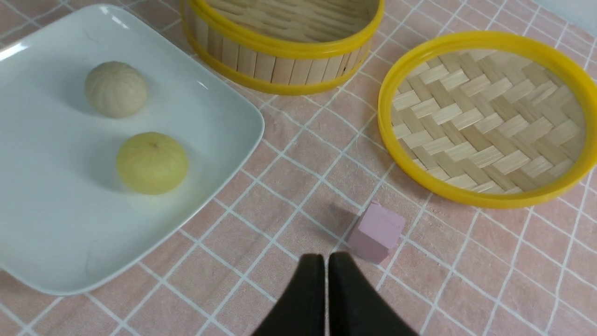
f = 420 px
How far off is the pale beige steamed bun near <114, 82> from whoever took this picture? 0.367 m
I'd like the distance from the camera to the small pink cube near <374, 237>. 0.354 m
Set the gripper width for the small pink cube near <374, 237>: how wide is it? 0.037 m
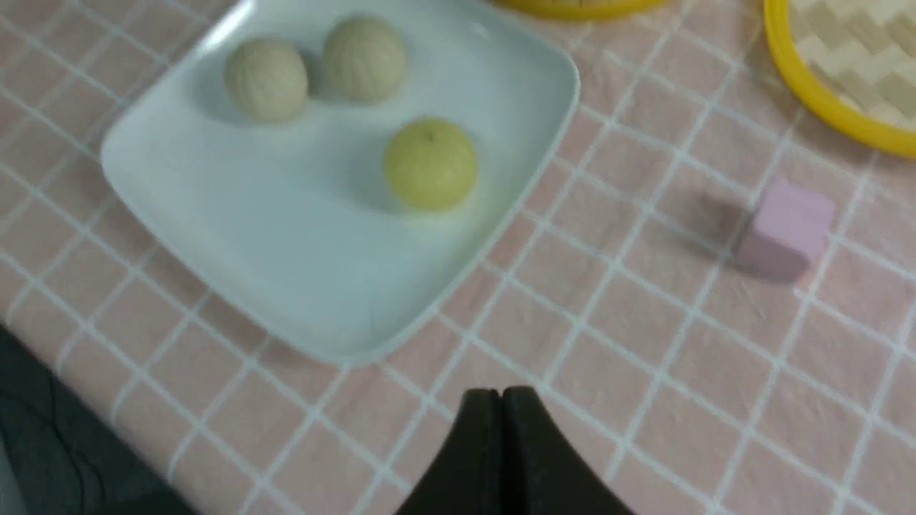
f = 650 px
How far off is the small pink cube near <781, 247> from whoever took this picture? 0.340 m
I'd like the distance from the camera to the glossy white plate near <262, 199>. 0.410 m
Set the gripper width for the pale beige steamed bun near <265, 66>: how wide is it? 0.049 m
